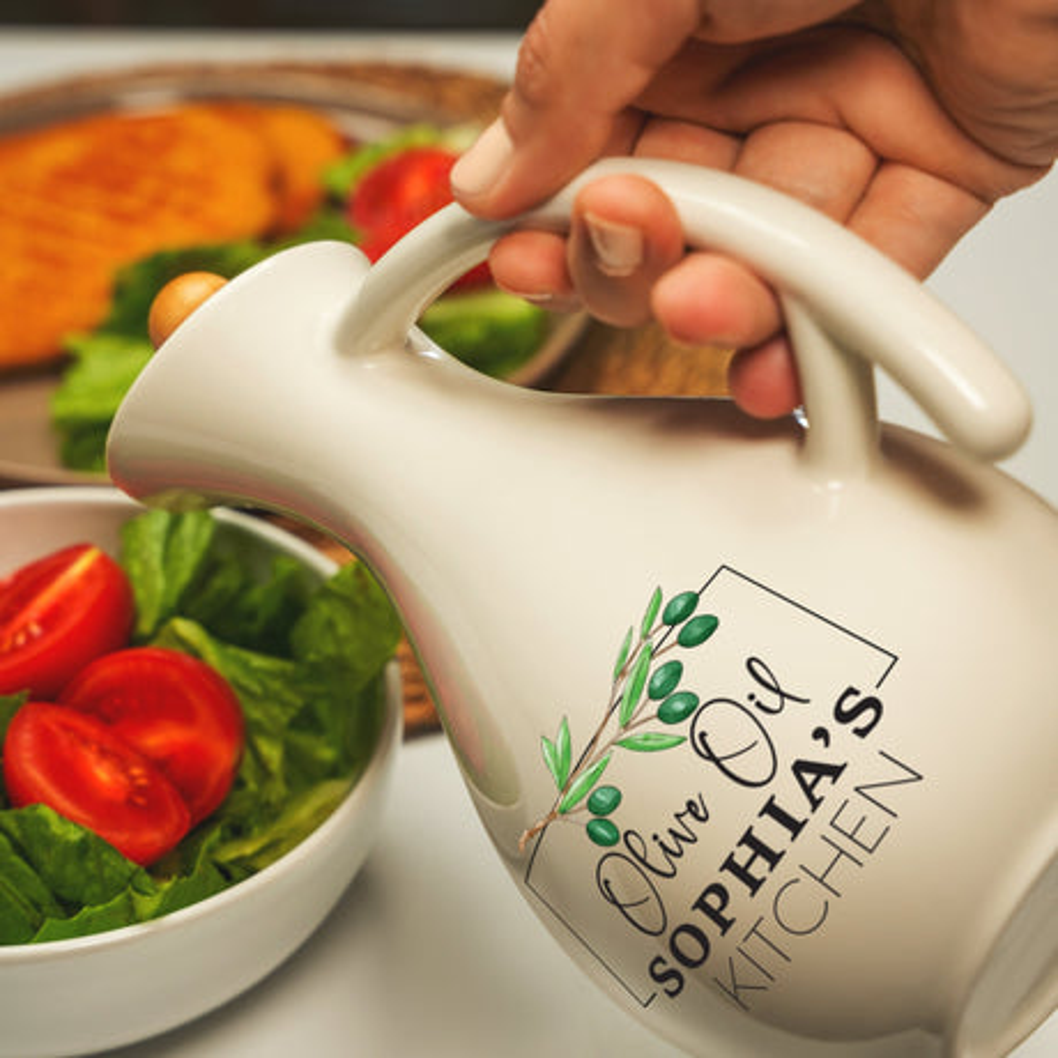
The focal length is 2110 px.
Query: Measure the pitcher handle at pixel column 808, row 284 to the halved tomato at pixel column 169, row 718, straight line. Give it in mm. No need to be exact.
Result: 205 millimetres
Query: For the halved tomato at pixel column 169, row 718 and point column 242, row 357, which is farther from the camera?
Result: the halved tomato at pixel column 169, row 718
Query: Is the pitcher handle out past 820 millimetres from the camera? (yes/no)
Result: no
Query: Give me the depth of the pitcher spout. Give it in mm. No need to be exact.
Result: 430 millimetres
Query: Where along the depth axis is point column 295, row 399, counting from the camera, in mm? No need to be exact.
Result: 428 millimetres
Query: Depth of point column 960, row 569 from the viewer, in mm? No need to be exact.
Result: 382 millimetres
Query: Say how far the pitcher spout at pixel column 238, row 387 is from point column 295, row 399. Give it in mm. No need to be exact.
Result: 13 millimetres
